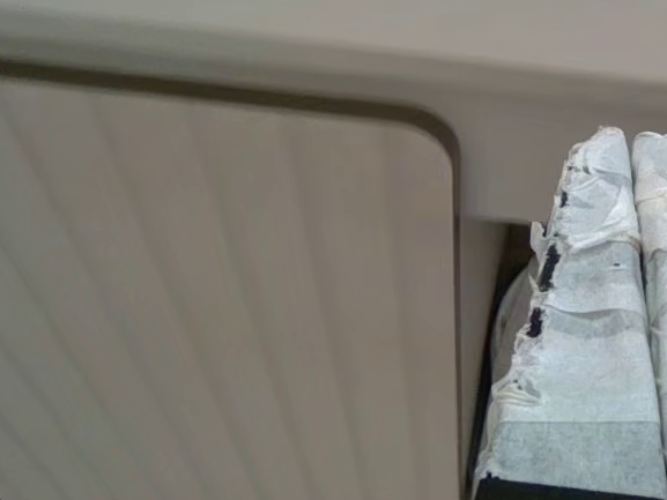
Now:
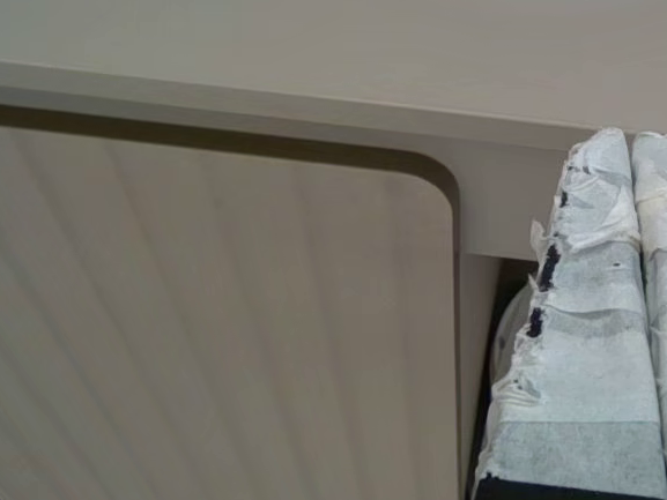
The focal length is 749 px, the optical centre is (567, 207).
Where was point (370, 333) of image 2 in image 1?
[368, 303]
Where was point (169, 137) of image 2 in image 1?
[157, 90]
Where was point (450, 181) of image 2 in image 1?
[450, 137]
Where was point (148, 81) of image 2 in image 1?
[134, 27]
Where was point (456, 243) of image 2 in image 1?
[456, 205]
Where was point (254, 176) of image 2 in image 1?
[246, 131]
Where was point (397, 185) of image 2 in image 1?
[395, 140]
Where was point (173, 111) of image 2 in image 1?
[161, 62]
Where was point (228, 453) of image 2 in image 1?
[223, 434]
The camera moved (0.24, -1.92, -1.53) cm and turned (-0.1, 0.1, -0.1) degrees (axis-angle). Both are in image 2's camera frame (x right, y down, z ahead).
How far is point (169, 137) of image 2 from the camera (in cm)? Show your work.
Match in image 1: (157, 90)
Lens distortion: small
Corrected for the turn = (157, 90) rotated by (0.1, -0.1, 0.1) degrees = (155, 88)
Parallax in y = 88 - 137 = -49 px
Pixels from centre = 88 - 207 = -119 px
Depth = (focal length * move down - pixels from centre * move ahead) / parallax = (749 * (-1.92) - (-119) * (-1.53)) / (-49) = (-1438.08 - 182.07) / (-49) = -1620.15 / (-49) = 33.1 cm
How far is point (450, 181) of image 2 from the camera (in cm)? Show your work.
Match in image 1: (450, 137)
Lens distortion: small
Corrected for the turn = (450, 137) rotated by (0.1, -0.1, 0.1) degrees = (449, 135)
Parallax in y = 135 - 181 = -46 px
Pixels from centre = 135 - 207 = -72 px
Depth = (focal length * move down - pixels from centre * move ahead) / parallax = (749 * (-1.92) - (-72) * (-1.53)) / (-46) = (-1438.08 - 110.16) / (-46) = -1548.24 / (-46) = 33.7 cm
